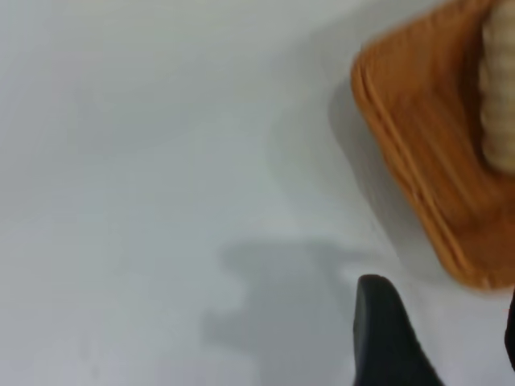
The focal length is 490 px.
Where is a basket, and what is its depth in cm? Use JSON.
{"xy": [415, 92], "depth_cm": 43.2}
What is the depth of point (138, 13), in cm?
46.6
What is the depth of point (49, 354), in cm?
42.8
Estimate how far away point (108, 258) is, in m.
0.436
